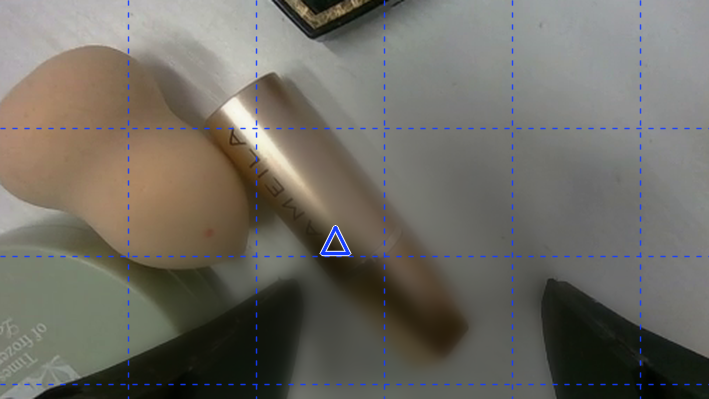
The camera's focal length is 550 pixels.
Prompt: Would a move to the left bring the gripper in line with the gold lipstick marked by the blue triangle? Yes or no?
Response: Yes.

